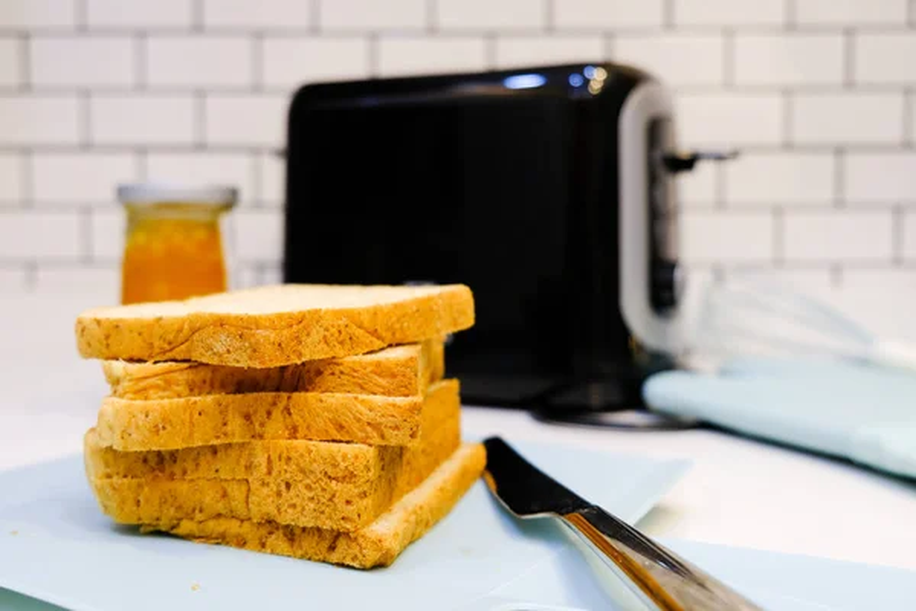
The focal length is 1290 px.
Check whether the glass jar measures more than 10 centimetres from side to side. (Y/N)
N.
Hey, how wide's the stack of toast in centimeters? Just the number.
13.8
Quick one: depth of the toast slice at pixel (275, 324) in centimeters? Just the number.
48.7
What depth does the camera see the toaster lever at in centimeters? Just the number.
70.9
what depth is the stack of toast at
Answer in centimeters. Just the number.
49.6
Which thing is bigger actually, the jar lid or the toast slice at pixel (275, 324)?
toast slice
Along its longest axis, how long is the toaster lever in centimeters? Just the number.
4.0
